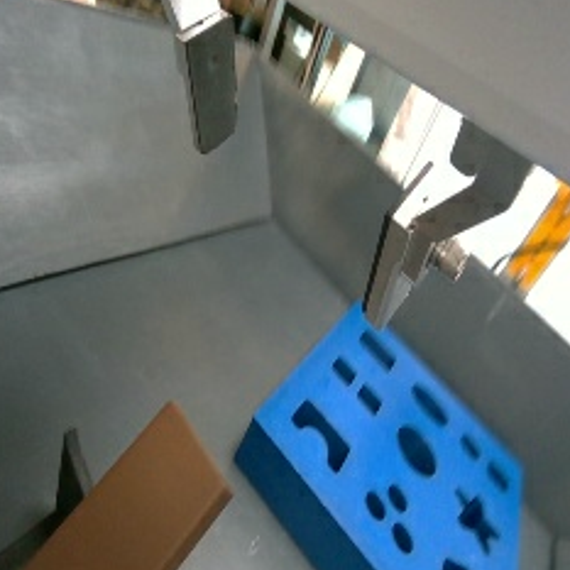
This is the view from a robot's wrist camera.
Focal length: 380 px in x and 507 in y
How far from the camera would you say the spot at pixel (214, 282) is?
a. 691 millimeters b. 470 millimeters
b. 470 millimeters

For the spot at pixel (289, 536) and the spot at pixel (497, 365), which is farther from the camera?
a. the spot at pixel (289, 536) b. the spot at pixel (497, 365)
b. the spot at pixel (497, 365)

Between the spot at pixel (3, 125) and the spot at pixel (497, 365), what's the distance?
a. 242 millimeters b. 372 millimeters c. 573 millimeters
c. 573 millimeters

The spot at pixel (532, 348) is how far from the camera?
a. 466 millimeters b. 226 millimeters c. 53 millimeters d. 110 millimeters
a. 466 millimeters

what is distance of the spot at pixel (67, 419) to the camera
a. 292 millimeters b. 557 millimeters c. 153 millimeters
a. 292 millimeters

